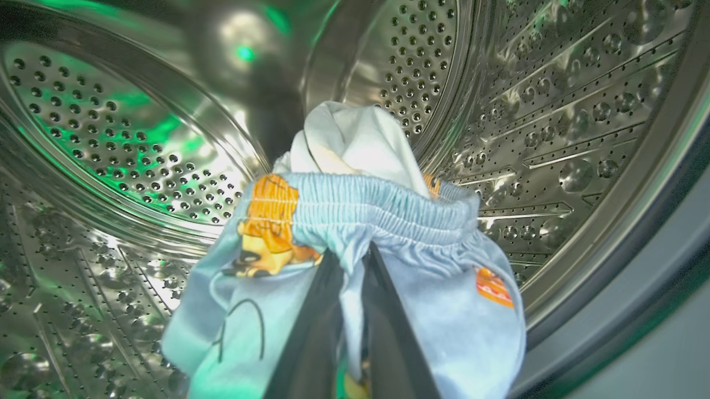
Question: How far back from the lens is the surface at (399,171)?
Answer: In camera coordinates, the surface at (399,171) has a depth of 115 millimetres.

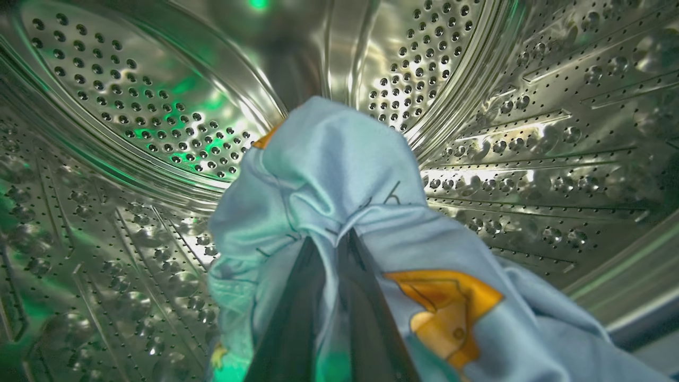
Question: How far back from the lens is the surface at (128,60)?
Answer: In camera coordinates, the surface at (128,60) has a depth of 267 millimetres.

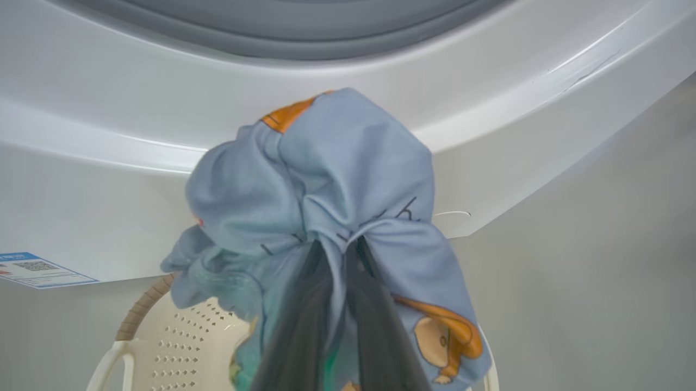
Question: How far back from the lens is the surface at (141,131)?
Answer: In camera coordinates, the surface at (141,131) has a depth of 154 millimetres.

